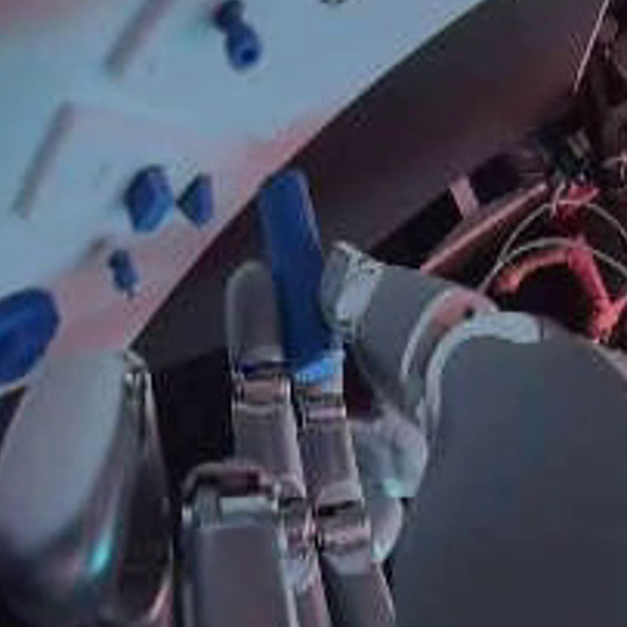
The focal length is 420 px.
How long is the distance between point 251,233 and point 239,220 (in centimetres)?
4.0

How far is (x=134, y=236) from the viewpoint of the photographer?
0.830ft

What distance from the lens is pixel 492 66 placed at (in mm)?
331

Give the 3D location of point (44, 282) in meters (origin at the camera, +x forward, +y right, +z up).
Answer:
(0.224, -0.157, 0.021)

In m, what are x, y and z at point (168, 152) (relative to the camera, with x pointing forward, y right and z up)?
(0.211, -0.075, 0.067)

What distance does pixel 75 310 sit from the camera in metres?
0.275

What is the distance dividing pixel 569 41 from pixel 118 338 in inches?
19.15

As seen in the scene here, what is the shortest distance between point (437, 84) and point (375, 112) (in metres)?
0.057

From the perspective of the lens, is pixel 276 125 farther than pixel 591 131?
No

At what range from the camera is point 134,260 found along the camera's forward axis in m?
0.280

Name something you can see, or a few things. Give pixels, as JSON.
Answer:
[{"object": "slim blue peg", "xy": [291, 267]}]

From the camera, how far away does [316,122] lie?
0.911 ft

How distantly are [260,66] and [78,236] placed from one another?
0.386 feet

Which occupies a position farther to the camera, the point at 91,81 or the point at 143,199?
the point at 143,199

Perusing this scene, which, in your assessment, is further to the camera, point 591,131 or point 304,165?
point 591,131

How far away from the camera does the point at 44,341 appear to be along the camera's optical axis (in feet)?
0.782

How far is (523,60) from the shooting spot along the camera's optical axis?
13.54 inches

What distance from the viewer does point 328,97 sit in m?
0.258
